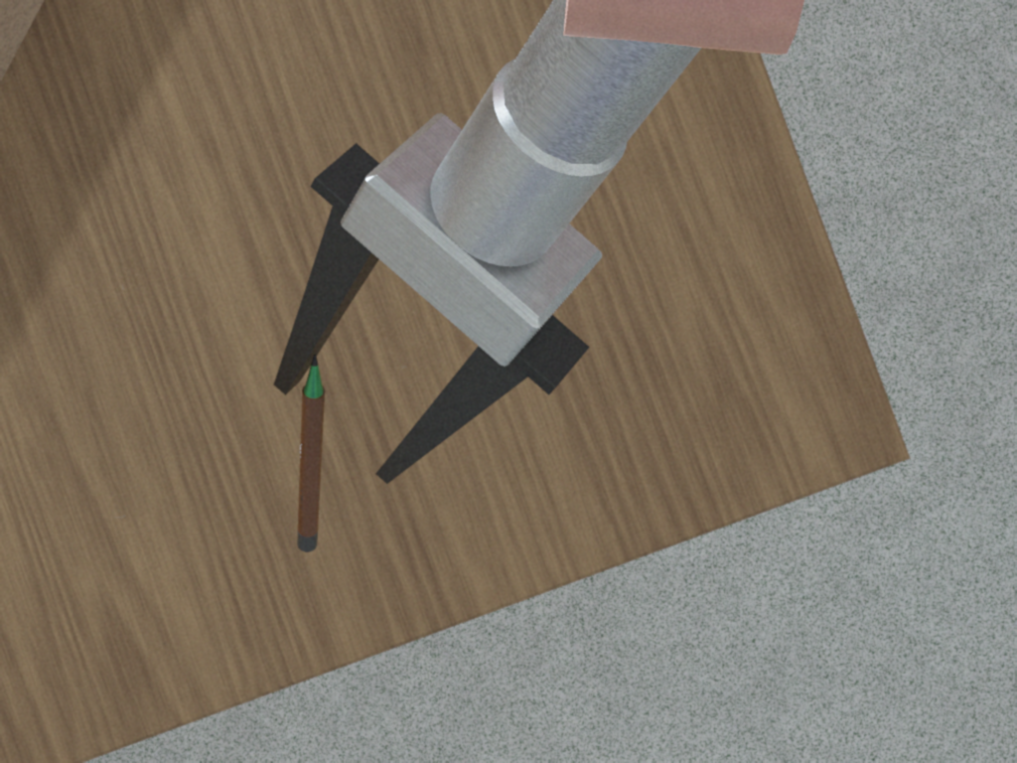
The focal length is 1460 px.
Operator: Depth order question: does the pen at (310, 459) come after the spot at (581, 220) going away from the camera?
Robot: No
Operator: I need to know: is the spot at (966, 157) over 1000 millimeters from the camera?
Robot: Yes
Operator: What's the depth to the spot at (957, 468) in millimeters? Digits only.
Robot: 1575
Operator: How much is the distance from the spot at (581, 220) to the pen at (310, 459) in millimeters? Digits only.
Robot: 207
